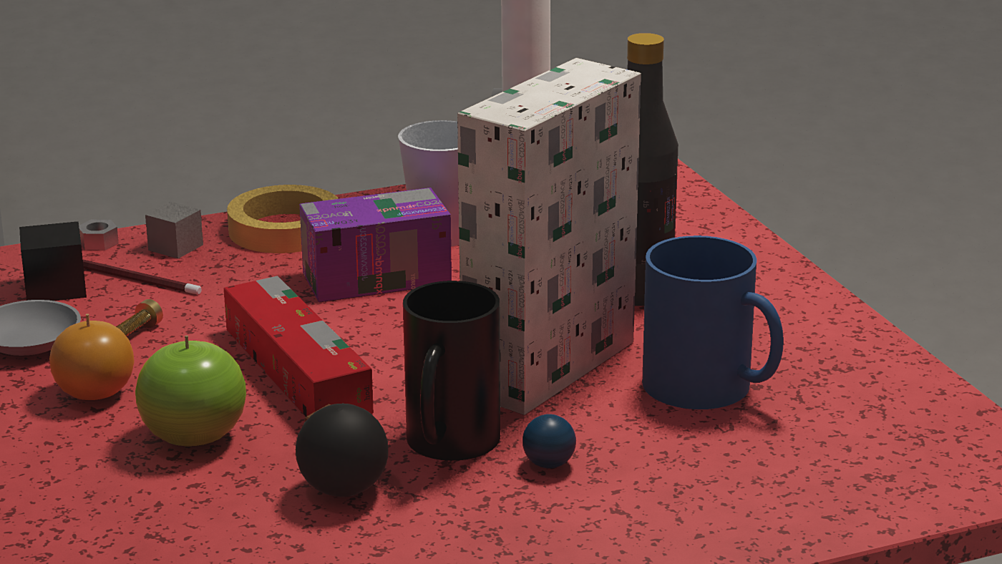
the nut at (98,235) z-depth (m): 1.83
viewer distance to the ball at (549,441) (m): 1.46
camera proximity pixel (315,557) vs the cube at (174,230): pixel (315,557)
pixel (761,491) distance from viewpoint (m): 1.45
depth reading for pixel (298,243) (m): 1.83
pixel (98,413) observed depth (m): 1.56
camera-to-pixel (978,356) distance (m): 3.20
